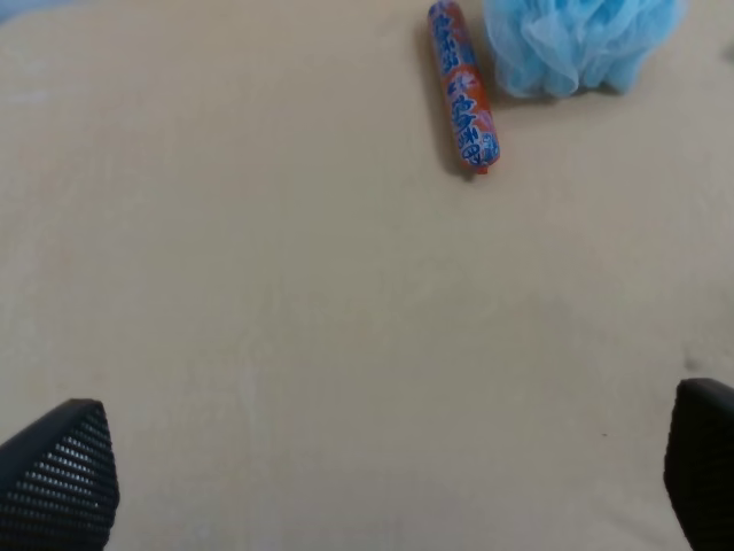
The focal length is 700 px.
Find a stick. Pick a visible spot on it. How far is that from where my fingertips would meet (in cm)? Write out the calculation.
Where the fingertips would meet: pixel (392, 440), depth: about 12.0 cm
Stick: pixel (465, 86), depth: about 47.8 cm
Forward = object depth - fingertip depth = 47.8 - 12.0 = 35.8 cm
Right of the fingertips: about 6.1 cm
Down from the fingertips: about -15.8 cm
Straight-line distance = sqrt(forward^2 + right^2 + down^2) = sqrt(35.8^2 + 6.1^2 + (-15.8)^2) = 39.6 cm
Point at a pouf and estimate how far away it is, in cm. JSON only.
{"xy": [576, 43], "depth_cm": 45.2}
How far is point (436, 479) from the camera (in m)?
0.363
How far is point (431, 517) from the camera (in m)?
0.353
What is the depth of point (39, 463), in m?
0.097
